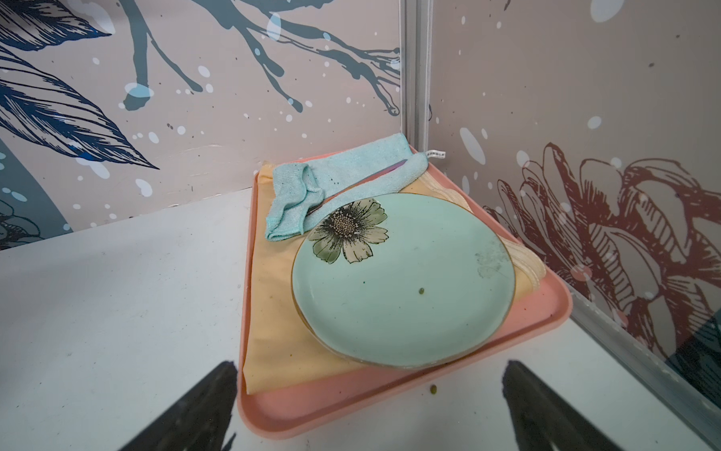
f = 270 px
Question: Is the spot at (634,40) or is the spot at (240,121) the farther one from the camera?
Answer: Probably the spot at (240,121).

Question: Is distance camera to the spot at (670,159) smaller than 110 mm? Yes or no?
Answer: No.

Question: Which object has the greater depth, the spot at (463,97) or the spot at (463,379)?
Answer: That's the spot at (463,97).

Question: what depth is the spot at (450,33) at
Answer: About 370 mm from the camera.

Question: distance camera the spot at (132,228)
Answer: Estimated at 386 mm.

Question: What is the true 3D distance from the spot at (463,97) to the spot at (463,379)?
Answer: Around 342 mm.

